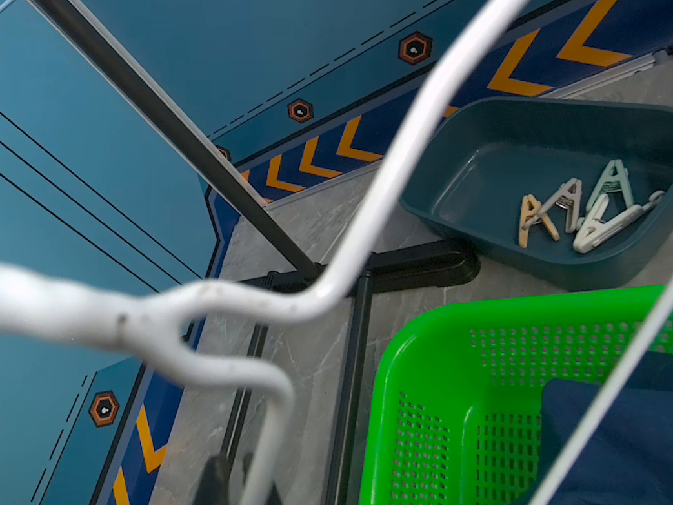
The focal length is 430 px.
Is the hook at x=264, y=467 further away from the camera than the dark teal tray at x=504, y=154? No.
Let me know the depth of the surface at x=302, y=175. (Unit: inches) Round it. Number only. 33
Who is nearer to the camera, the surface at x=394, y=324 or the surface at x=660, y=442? surface at x=660, y=442
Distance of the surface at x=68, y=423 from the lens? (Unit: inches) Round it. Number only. 20
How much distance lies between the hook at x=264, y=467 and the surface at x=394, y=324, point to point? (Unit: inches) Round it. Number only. 19
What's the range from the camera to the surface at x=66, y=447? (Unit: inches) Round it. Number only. 20
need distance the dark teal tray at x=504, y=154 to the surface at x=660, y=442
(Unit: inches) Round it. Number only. 15
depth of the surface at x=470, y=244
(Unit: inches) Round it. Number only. 20
